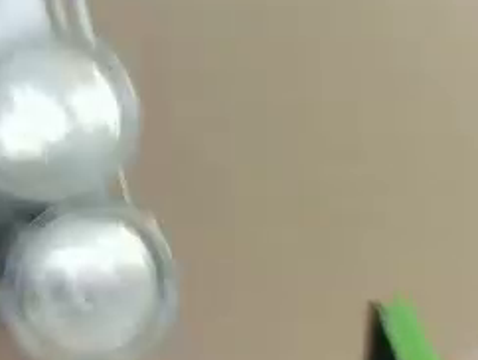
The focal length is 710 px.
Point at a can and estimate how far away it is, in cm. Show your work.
Position in the image: (89, 270)
Opposite edges: (1, 295), (175, 284)
Apparent size = √((175 - 1)² + (295 - 284)²) = 174 px
Physical size ≈ 5.6 cm
Depth = focal length × physical size / apparent size = 710 × 5.6 / 174 = 22.9 cm
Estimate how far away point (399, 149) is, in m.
0.43
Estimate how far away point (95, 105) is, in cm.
21.3
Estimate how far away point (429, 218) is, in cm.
43.8
